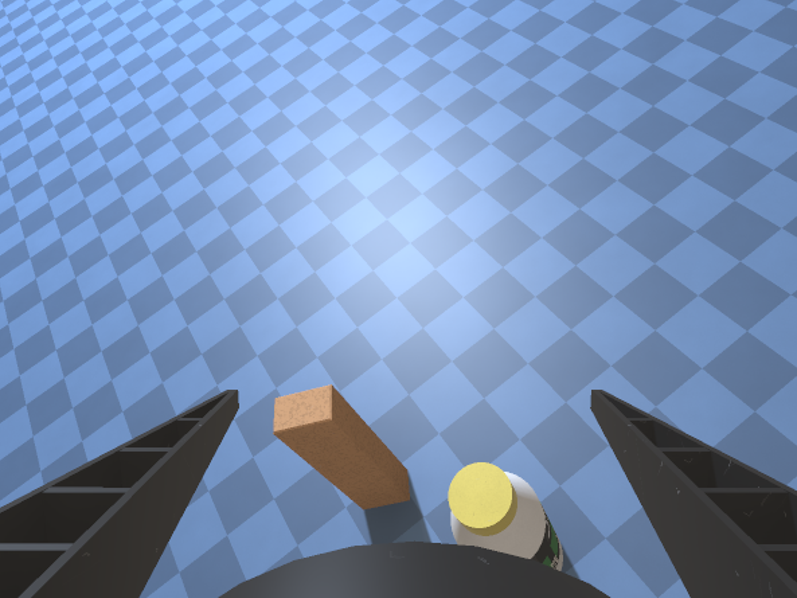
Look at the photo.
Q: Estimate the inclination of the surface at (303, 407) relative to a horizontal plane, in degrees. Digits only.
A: 0
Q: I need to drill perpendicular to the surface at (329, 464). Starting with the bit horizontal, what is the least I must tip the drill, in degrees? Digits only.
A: 0
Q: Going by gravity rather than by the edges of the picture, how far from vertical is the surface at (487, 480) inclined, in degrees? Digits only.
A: 90
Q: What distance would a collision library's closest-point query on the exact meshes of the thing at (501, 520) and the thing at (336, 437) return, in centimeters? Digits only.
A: 5.6
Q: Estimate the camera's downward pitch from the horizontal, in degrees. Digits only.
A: 51
